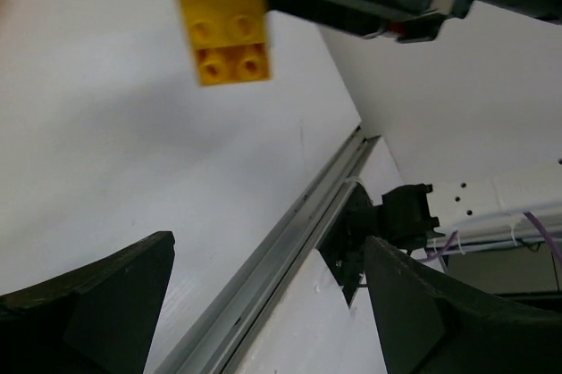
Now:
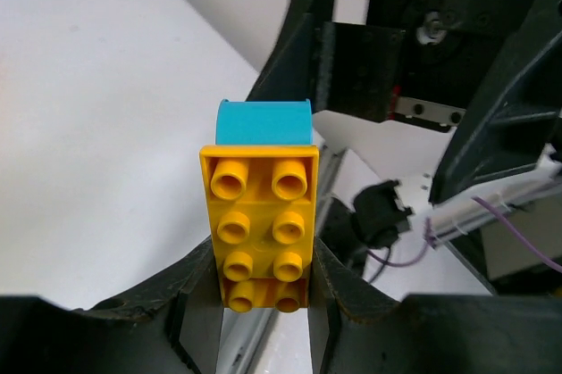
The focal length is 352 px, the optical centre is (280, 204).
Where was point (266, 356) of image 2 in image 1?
[267, 326]
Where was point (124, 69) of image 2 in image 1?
out of view
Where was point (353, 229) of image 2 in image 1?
[377, 223]
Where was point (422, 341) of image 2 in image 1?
on the gripper
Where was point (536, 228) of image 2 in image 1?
[501, 263]
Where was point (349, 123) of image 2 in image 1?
[391, 112]
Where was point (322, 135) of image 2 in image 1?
[359, 115]
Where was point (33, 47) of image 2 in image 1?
out of view
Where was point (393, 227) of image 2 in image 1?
[423, 234]
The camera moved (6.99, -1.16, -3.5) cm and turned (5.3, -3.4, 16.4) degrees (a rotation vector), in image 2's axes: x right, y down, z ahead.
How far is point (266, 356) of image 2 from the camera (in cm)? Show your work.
In image 1: (267, 326)
Lens distortion: small
With the camera's turn undone = (267, 326) rotated by (-5.3, 3.4, -16.4) degrees = (329, 359)
Shift in x = 329 - 266 = 63 px
Pixels from centre = 329 - 280 = 49 px
Depth = (focal length × move right - pixels from centre × move ahead) / shift = (352 × 6.99 - 49 × (-3.5)) / 63 = (2460.48 - (-171.5)) / 63 = 2631.98 / 63 = 41.8 cm
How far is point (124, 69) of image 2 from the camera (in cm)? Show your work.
In image 1: out of view, so can't triangulate
Depth ≈ 50.6 cm
